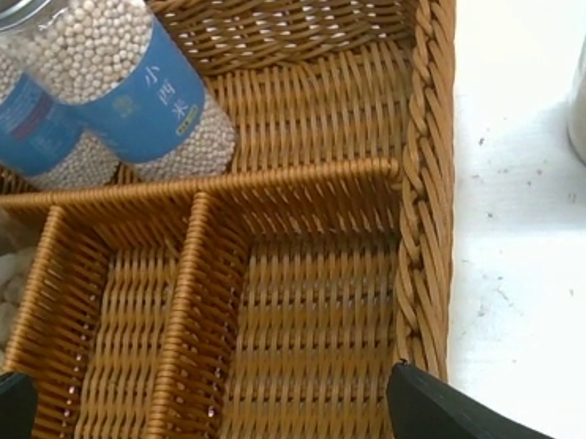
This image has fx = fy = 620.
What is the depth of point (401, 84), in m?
0.31
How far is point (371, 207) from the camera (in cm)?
26.7
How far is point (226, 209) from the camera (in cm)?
28.1
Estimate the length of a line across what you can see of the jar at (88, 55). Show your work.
Physical size ≈ 5.3 cm
Edges: (52, 92), (142, 2)
Apparent size = sqrt((142 - 52)^2 + (92 - 2)^2) = 127 px
